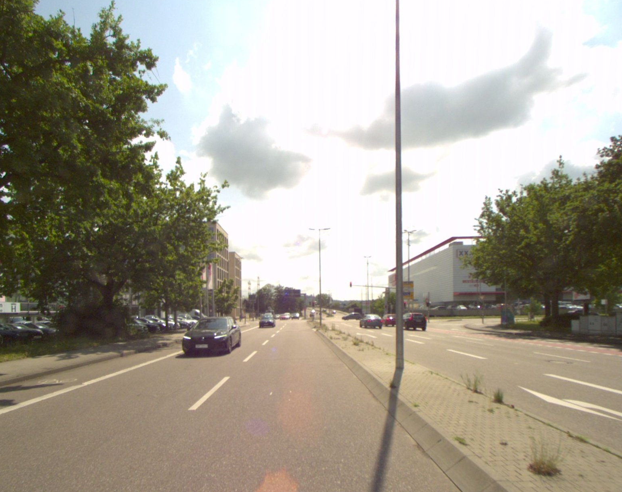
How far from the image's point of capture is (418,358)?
12137mm

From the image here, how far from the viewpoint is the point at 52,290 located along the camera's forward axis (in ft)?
61.8

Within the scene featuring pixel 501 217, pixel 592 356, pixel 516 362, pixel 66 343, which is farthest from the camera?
pixel 501 217

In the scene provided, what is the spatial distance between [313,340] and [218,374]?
10.5 metres

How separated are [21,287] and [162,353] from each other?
42.3ft

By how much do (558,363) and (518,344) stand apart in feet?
27.3

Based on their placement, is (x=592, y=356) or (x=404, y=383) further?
(x=592, y=356)

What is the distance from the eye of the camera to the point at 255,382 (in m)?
8.29

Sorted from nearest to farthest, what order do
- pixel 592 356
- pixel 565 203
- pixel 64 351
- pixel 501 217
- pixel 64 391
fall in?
pixel 64 391 → pixel 64 351 → pixel 592 356 → pixel 565 203 → pixel 501 217

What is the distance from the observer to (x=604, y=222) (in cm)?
2160

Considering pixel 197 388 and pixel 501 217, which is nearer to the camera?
pixel 197 388

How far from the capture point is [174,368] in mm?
10725

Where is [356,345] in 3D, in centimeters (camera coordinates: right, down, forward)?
(174, 393, 1406)

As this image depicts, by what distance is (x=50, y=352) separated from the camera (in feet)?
43.1

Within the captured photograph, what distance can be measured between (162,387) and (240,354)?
20.9 feet

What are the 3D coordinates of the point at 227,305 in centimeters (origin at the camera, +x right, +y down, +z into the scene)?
(-1254, 884, 5238)

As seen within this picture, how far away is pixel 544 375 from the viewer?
9668 millimetres

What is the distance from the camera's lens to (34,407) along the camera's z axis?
617 cm

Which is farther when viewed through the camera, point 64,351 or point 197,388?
point 64,351

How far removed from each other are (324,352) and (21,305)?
35.9 meters

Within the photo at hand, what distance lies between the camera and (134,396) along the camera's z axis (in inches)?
273

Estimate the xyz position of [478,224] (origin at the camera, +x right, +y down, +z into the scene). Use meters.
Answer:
(15.28, -1.62, 36.27)

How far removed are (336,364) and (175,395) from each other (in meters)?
5.11
